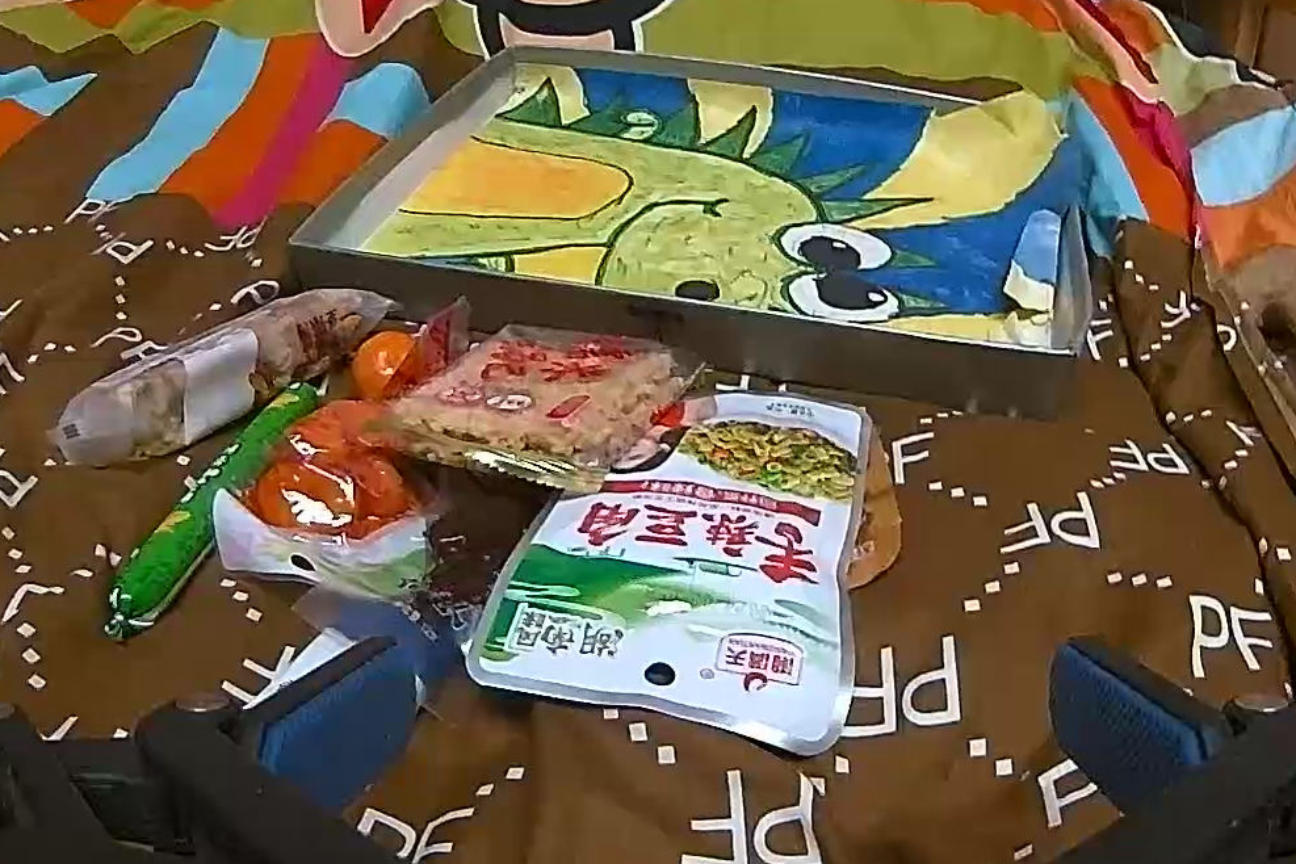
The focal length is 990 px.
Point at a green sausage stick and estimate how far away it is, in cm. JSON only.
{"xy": [194, 515], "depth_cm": 28.1}
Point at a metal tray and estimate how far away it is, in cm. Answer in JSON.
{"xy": [696, 344], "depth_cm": 39.9}
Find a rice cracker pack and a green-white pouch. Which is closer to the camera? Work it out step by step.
Rice cracker pack: at (536, 405), depth: about 31.5 cm
Green-white pouch: at (682, 569), depth: about 26.5 cm
Depths: 26.5 < 31.5
Closer to the camera: green-white pouch
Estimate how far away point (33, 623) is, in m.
0.222
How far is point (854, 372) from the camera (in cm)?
38.8
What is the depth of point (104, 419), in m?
0.285
